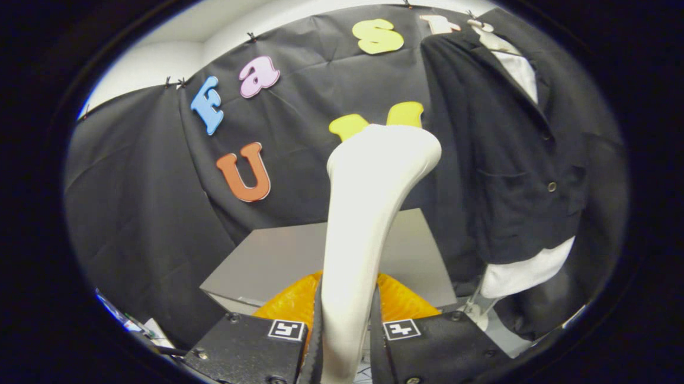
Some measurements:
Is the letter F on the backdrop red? No, it's blue
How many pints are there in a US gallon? There are eight pints in a US gallon.
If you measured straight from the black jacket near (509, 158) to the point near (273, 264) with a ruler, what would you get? Close to 56.6 cm.
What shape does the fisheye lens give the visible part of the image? Rounded, with black corners
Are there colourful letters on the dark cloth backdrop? Yes, several
